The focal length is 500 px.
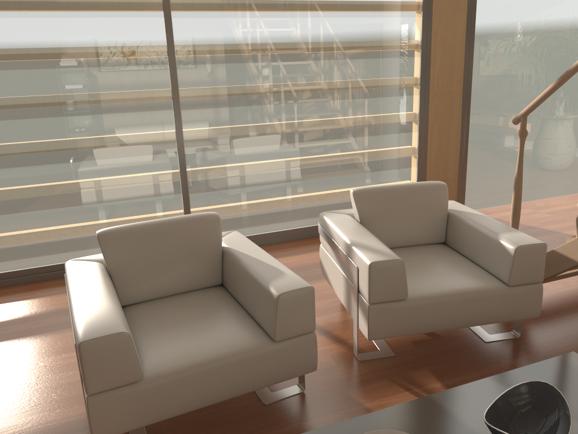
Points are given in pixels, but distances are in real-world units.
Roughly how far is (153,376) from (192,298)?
0.58 m

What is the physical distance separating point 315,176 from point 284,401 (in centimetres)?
235

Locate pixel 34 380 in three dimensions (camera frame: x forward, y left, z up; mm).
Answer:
(2438, 1238, -796)

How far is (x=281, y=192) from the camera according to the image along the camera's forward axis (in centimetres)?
417

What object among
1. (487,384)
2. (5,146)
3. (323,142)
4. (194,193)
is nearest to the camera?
(487,384)

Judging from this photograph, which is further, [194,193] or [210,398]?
[194,193]

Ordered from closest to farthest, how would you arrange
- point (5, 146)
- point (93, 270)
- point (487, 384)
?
1. point (487, 384)
2. point (93, 270)
3. point (5, 146)

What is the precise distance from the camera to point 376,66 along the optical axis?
4192mm

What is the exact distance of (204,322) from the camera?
2.09 m

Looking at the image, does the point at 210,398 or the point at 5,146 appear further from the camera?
the point at 5,146

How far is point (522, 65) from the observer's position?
187 inches

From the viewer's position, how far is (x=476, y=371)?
7.76 ft

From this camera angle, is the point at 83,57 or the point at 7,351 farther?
the point at 83,57

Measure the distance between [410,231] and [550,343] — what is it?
91 centimetres

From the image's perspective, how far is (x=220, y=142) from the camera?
387cm

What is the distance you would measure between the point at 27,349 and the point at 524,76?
15.4 ft

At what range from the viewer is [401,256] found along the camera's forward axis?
2736 mm

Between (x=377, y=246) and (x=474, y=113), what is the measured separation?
9.41ft

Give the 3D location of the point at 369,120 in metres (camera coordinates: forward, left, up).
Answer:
(4.29, -0.69, 0.83)

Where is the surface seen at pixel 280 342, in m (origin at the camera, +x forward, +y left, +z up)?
(1.98, 0.03, -0.50)

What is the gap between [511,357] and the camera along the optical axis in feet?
8.07

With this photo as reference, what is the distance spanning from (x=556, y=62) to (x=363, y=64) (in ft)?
7.02

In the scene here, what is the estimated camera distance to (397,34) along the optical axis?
419 cm
